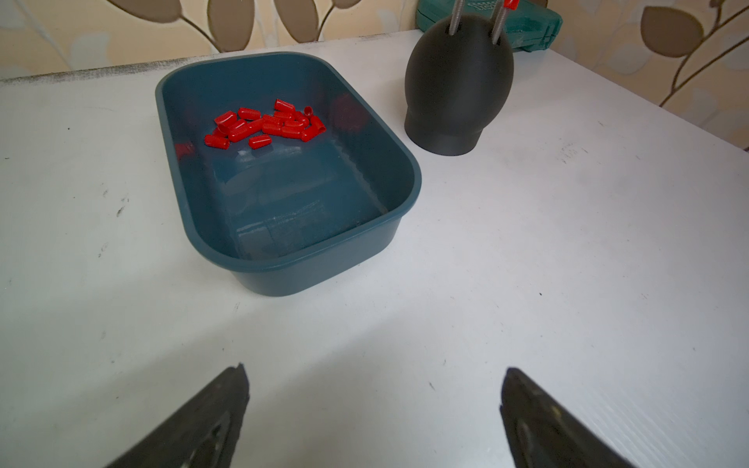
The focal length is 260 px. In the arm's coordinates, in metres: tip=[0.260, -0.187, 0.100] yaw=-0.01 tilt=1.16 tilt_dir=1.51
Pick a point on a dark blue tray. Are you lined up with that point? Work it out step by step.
Dark blue tray: pixel (290, 210)
Where the gripper would land if it went straight down: (357, 415)
Error right in the picture: about -0.071 m
Error up in the picture: about 0.153 m
Picture right, in the arm's axes = (cos(yaw), sin(yaw)) = (cos(-0.01), sin(-0.01)) = (1.000, -0.010)
Picture up, in the arm's axes = (-sin(yaw), cos(yaw)) = (0.010, 1.000)
Move = error right * picture right + error up * picture up = -0.071 * (1.000, -0.010) + 0.153 * (0.010, 1.000) = (-0.069, 0.154) m
New position = tip + move = (0.260, -0.187) + (-0.069, 0.154) = (0.191, -0.033) m
Distance to move = sqrt((-0.069)^2 + 0.154^2) = 0.169 m
Lined up (within 0.02 m)? 0.169 >= 0.02, so no
